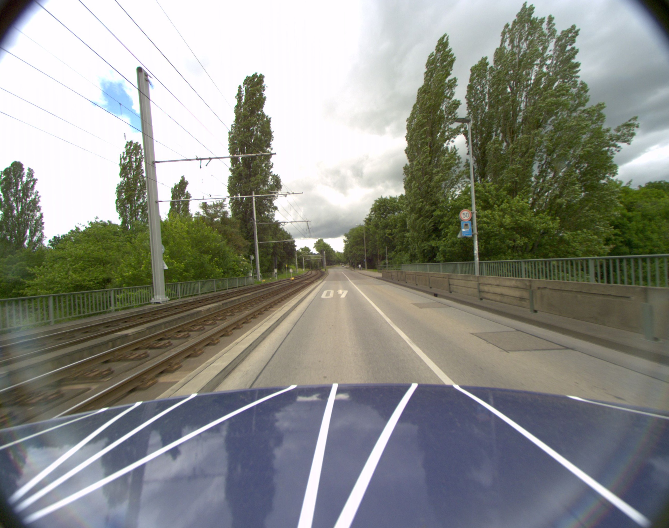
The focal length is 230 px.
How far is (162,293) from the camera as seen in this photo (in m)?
12.0

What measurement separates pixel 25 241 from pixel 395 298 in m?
65.1

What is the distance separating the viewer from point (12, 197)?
4163 cm

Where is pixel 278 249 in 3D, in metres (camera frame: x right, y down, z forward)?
(-10.97, -3.35, 45.11)

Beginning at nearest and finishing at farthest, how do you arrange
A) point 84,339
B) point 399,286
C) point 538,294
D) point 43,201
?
point 538,294 → point 84,339 → point 399,286 → point 43,201

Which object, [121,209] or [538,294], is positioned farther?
[121,209]

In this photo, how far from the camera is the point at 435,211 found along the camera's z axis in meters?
28.0

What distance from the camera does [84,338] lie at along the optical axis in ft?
22.7

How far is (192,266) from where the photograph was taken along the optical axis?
1679 cm

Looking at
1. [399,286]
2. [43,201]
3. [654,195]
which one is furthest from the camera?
[43,201]

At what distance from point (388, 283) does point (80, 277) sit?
25.9 meters

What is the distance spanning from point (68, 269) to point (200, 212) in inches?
472

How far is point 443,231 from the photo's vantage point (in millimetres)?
25253

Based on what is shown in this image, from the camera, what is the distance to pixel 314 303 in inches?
424

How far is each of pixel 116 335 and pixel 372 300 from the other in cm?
921

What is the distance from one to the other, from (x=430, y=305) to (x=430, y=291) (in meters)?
2.80

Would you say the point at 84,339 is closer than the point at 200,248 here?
Yes

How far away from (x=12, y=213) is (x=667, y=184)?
112498mm

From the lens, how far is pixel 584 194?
2138cm

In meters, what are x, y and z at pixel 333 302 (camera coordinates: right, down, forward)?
(-0.13, 1.70, 11.32)

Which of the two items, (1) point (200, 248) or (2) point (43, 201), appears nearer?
(1) point (200, 248)

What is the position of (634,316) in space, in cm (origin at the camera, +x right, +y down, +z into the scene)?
(468, 79, 368)

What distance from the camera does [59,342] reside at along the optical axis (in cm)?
632
